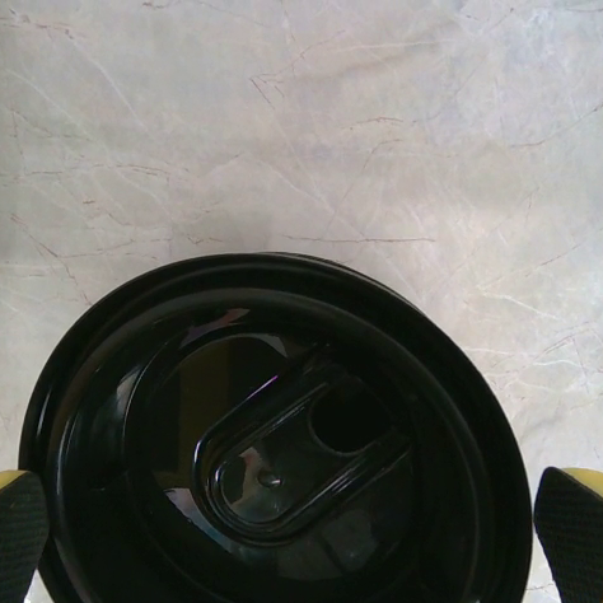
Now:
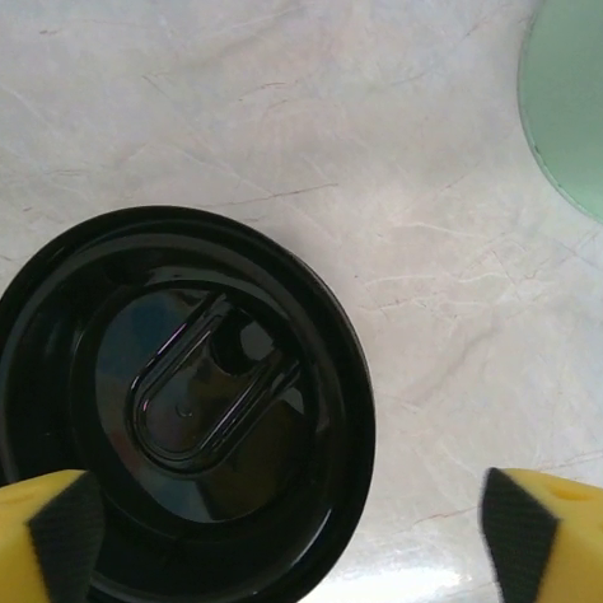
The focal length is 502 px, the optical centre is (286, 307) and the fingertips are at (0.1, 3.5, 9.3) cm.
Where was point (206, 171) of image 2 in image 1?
[299, 198]
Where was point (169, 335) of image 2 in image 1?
[255, 386]
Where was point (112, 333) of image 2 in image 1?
[182, 374]
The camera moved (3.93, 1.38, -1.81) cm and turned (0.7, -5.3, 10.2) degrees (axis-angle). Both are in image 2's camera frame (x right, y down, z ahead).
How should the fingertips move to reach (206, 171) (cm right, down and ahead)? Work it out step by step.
Match in image 1: (299, 198)
Lens distortion: small
Without the rotation = (299, 198) rotated by (-0.7, 5.3, -10.2) degrees = (326, 199)
Disparity in x = 326 − 206 = 120 px
Pixels from centre = 326 − 286 = 40 px
Depth = (focal length × move right − pixels from centre × move ahead) / disparity = (502 × 3.93 − 40 × (-1.81)) / 120 = (1972.86 − (-72.4)) / 120 = 2045.26 / 120 = 17.0 cm
Right of the camera = (x − centre x) × depth / focal length = (206 − 286) × 17.0 / 502 = -2.7 cm
Down from the camera = (y − centre y) × depth / focal length = (171 − 307) × 17.0 / 502 = -4.6 cm
Offset = (right, down, depth) − fingertips = (-2.7, -4.6, 17.0) − (0.1, 3.5, 9.3) = (-2.8, -8.1, 7.7) cm
Would the fingertips close on that exact spot? no
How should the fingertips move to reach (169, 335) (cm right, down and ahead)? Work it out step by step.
Match in image 1: (255, 386)
Lens distortion: small
Without the rotation = (255, 386) rotated by (-0.7, 5.3, -10.2) degrees = (316, 392)
Disparity in x = 316 − 169 = 147 px
Pixels from centre = 316 − 286 = 30 px
Depth = (focal length × move right − pixels from centre × move ahead) / disparity = (502 × 3.93 − 30 × (-1.81)) / 147 = (1972.86 − (-54.3)) / 147 = 2027.16 / 147 = 13.8 cm
Right of the camera = (x − centre x) × depth / focal length = (169 − 286) × 13.8 / 502 = -3.2 cm
Down from the camera = (y − centre y) × depth / focal length = (335 − 307) × 13.8 / 502 = 0.8 cm
Offset = (right, down, depth) − fingertips = (-3.2, 0.8, 13.8) − (0.1, 3.5, 9.3) = (-3.3, -2.7, 4.5) cm
Would the fingertips close on that exact spot? no
